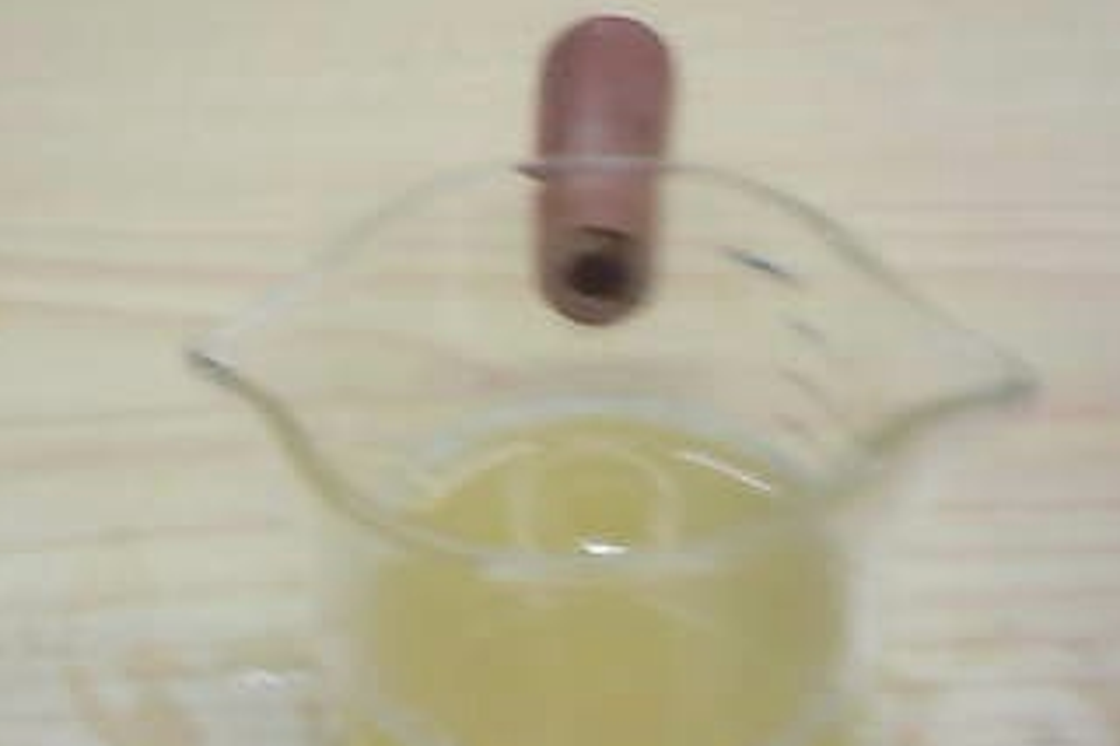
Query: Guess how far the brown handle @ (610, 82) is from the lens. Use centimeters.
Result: Roughly 19.7 centimeters.
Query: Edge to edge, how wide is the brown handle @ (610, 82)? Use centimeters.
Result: Roughly 1.4 centimeters.
